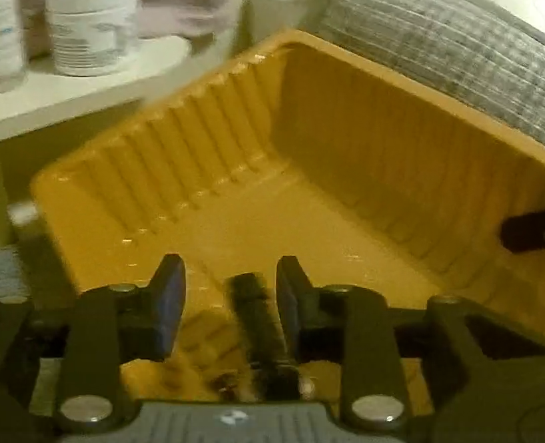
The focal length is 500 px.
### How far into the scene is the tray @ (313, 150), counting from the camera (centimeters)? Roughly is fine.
Depth: 34 centimeters.

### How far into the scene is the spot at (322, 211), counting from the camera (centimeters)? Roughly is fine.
Depth: 31 centimeters.

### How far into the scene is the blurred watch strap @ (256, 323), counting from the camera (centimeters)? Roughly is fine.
Depth: 21 centimeters.

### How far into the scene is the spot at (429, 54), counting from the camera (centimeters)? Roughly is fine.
Depth: 31 centimeters.

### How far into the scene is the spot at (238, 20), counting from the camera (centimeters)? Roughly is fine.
Depth: 47 centimeters.

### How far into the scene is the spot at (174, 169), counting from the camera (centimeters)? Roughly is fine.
Depth: 32 centimeters.

